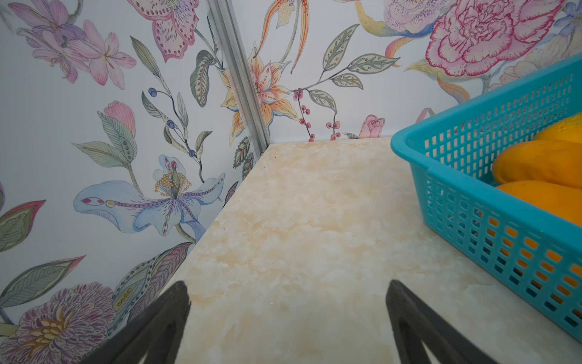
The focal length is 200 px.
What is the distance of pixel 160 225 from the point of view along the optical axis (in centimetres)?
31.0

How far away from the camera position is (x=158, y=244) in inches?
12.09

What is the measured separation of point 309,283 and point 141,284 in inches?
9.40

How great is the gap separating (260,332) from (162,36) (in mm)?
392

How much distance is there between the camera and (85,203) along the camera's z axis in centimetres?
22.8

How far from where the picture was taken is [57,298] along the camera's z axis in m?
0.21

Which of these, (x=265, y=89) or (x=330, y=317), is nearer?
(x=330, y=317)

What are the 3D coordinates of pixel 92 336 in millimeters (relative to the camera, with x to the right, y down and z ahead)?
(-225, 172, 234)

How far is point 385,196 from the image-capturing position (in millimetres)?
293

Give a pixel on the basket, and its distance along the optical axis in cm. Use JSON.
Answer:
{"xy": [472, 220], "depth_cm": 16.8}

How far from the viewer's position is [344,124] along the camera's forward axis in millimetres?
472

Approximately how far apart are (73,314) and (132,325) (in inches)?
9.90

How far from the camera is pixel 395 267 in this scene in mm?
212

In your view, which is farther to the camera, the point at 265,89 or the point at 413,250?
the point at 265,89

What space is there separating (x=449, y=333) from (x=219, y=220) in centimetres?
31.6

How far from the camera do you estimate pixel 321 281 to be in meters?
0.22

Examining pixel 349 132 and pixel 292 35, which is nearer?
pixel 292 35

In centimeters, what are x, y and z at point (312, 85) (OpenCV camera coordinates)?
(5.3, -18.8, 44.7)
